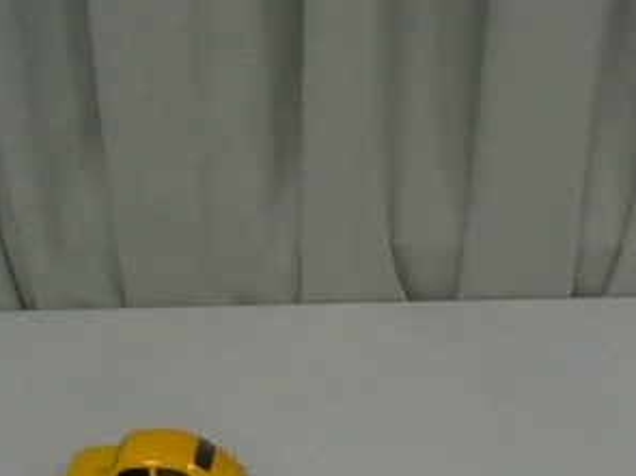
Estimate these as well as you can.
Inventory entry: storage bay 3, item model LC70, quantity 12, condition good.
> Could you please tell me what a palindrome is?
A palindrome is a word or phrase that reads the same forwards and backwards, such as "level".
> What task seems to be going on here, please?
No task is clearly under way, though the camera may be viewing the toy car in order to pick it up.
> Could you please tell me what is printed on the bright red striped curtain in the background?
The curtain is plain grey, without stripes.
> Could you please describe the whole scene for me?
A small yellow toy car is partly visible at the bottom left, resting on a plain pale grey surface. Behind the surface hangs a grey curtain with vertical folds. The rest of the surface in view is empty.
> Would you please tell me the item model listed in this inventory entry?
The item model listed is LC70.
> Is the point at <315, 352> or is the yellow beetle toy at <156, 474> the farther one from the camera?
Of the two, the point at <315, 352> and the yellow beetle toy at <156, 474>, the farther is the point at <315, 352>.
